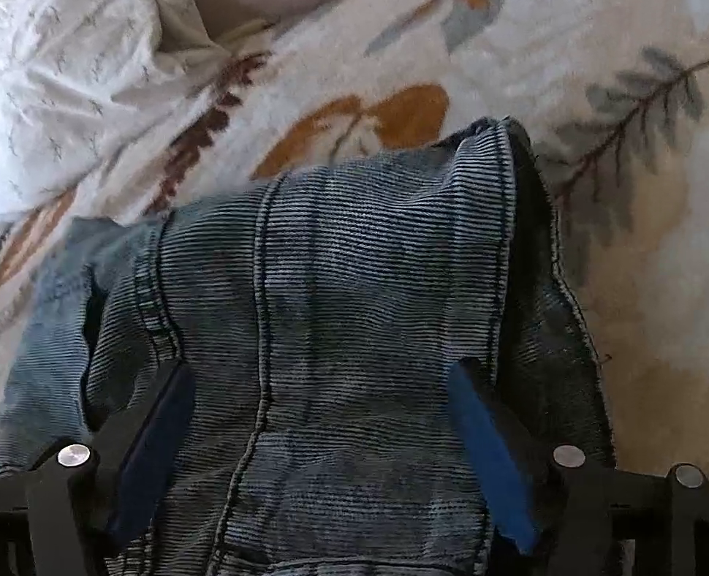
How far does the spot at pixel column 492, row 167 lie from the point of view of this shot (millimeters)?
104 millimeters

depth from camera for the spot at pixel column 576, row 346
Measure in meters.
0.103 meters

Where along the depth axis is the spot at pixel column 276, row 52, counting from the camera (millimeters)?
321 millimeters

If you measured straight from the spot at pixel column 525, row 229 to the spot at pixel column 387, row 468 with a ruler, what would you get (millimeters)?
68 millimeters

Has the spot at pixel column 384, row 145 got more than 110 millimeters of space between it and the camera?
Yes

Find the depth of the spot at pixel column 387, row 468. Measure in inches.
4.1 inches

